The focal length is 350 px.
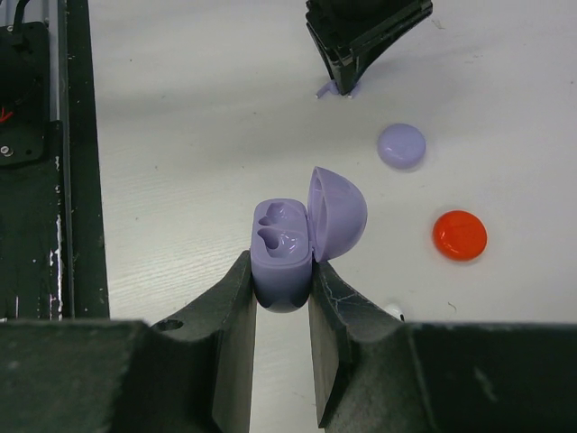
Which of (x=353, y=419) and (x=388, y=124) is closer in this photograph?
(x=353, y=419)

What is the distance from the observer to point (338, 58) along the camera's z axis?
1.037ft

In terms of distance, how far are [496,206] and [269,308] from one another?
323mm

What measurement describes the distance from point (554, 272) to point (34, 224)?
50.8 centimetres

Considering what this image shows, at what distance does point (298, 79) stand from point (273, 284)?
1.140 feet

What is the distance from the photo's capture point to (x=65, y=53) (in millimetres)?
430

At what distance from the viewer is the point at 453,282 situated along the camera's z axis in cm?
32.9

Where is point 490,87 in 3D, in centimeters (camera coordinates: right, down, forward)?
(23.8, -15.2, 41.0)

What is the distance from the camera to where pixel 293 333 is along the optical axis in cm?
31.2

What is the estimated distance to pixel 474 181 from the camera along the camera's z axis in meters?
0.366

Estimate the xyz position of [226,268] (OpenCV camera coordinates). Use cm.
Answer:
(-5.8, 4.8, 33.3)

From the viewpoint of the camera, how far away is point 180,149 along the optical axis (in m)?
0.378

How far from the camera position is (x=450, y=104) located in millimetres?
401

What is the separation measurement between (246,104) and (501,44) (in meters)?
0.327

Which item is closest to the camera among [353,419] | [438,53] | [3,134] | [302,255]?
[353,419]

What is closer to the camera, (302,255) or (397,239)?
(302,255)

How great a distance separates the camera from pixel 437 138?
1.261 feet

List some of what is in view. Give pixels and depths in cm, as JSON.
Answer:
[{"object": "lavender disc", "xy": [402, 145], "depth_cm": 36.0}, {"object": "case", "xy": [282, 257], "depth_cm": 11.9}]
